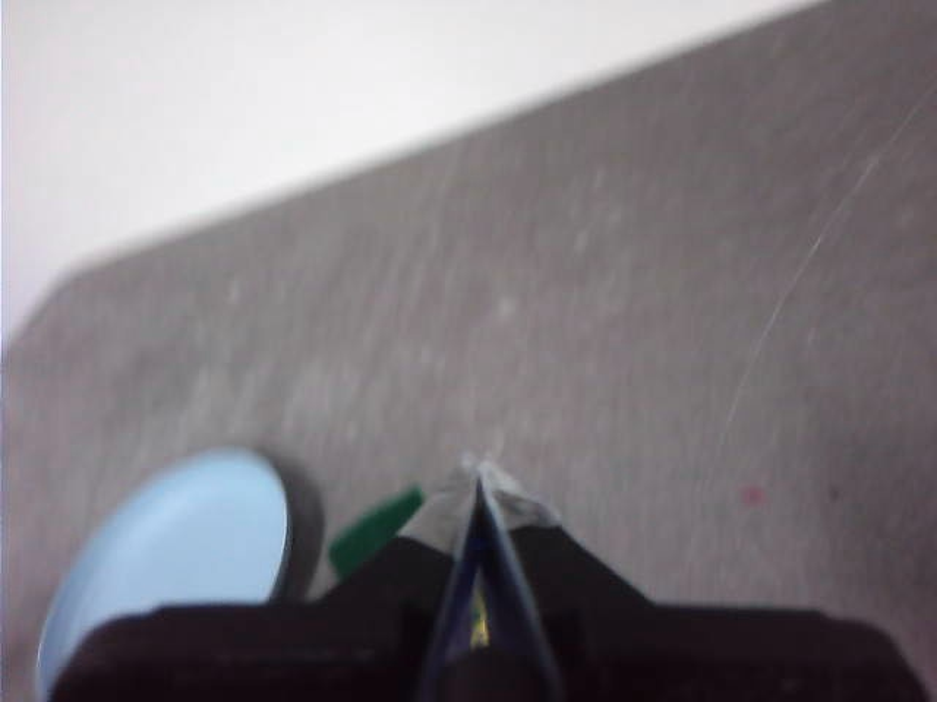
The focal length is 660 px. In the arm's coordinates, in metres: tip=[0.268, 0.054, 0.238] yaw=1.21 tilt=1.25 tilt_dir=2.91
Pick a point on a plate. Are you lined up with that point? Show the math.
Plate: pixel (169, 549)
Spot straight below the gripper: below the picture
Offset right in the picture ≈ -0.336 m
Offset up in the picture ≈ 0.191 m
Picture right, in the arm's axes = (cos(yaw), sin(yaw)) = (cos(1.21), sin(1.21)) = (0.353, 0.936)
Picture up, in the arm's axes = (-sin(yaw), cos(yaw)) = (-0.936, 0.353)
Move = offset right * picture right + offset up * picture up = -0.336 * (0.353, 0.936) + 0.191 * (-0.936, 0.353) = (-0.297, -0.247) m
Target = tip + move = (0.268, 0.054) + (-0.297, -0.247) = (-0.029, -0.193) m
Length of the move = sqrt((-0.297)^2 + (-0.247)^2) = 0.386 m
Lined up (within 0.02 m)? 0.386 >= 0.02, so no
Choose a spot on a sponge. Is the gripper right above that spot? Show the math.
Sponge: pixel (374, 530)
Spot straight below the gripper: below the picture
Offset right in the picture ≈ -0.142 m
Offset up in the picture ≈ 0.140 m
Picture right, in the arm's axes = (cos(yaw), sin(yaw)) = (cos(1.21), sin(1.21)) = (0.353, 0.936)
Picture up, in the arm's axes = (-sin(yaw), cos(yaw)) = (-0.936, 0.353)
Move = offset right * picture right + offset up * picture up = -0.142 * (0.353, 0.936) + 0.140 * (-0.936, 0.353) = (-0.181, -0.083) m
Target = tip + move = (0.268, 0.054) + (-0.181, -0.083) = (0.087, -0.029) m
Length of the move = sqrt((-0.181)^2 + (-0.083)^2) = 0.199 m
Lined up (within 0.02 m)? 0.199 >= 0.02, so no
